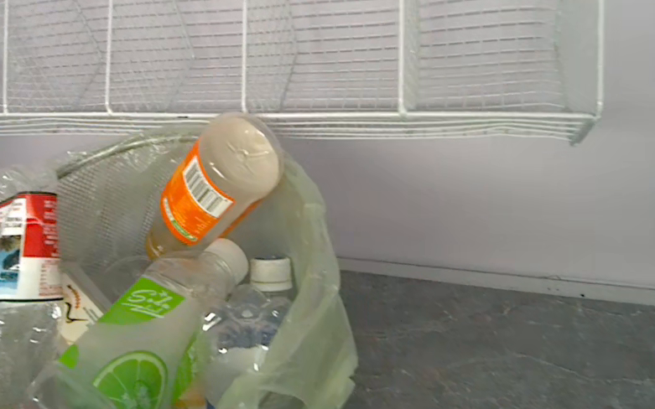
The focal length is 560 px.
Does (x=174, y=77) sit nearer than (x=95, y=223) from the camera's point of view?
No

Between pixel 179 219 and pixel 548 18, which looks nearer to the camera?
pixel 179 219

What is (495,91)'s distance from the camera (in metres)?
0.543

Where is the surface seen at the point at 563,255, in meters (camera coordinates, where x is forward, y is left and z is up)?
(0.649, -0.237, -0.046)

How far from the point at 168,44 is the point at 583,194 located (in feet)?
1.420

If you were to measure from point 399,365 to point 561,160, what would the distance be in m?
0.242

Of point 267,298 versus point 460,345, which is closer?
point 267,298

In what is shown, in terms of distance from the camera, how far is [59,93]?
2.085 ft

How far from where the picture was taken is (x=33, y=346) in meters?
0.338

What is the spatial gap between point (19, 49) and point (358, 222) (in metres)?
0.443

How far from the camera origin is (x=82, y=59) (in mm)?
596

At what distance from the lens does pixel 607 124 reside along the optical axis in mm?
549

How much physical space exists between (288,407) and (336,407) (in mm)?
48

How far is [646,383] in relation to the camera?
0.570 meters

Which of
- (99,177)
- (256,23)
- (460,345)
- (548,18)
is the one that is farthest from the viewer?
(460,345)

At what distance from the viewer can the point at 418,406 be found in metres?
0.570

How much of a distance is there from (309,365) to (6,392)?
197 mm

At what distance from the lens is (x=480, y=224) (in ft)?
2.120

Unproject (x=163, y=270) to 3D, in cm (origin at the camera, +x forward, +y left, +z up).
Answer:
(35.5, 10.7, -3.9)

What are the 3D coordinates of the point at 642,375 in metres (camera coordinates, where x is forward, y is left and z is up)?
(0.575, -0.272, -0.140)

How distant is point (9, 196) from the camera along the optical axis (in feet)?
1.140

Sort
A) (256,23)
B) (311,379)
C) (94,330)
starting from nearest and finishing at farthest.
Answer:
(311,379) → (94,330) → (256,23)

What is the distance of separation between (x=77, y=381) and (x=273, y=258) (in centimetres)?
17.2
